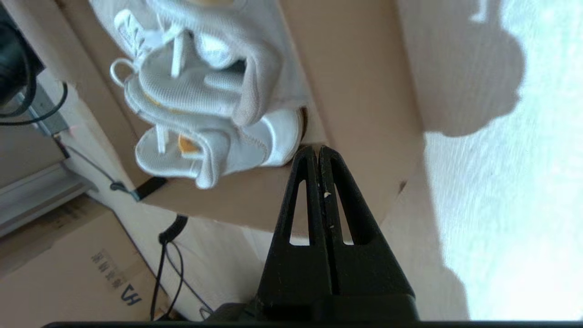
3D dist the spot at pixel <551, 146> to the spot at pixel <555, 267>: 4.3 inches
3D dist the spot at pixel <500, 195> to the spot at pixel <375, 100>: 5.2 inches
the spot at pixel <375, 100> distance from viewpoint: 6.8 inches
